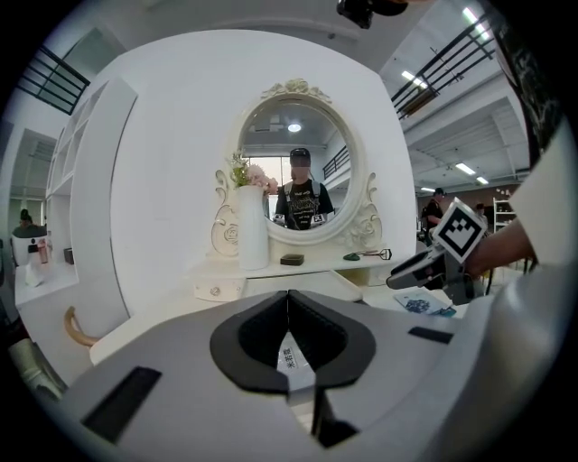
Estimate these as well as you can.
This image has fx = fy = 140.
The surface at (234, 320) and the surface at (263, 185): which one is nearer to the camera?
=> The surface at (234, 320)
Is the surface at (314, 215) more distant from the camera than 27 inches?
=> Nope
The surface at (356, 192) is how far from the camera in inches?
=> Around 18.9 inches
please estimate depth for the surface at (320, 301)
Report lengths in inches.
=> Around 3.3 inches
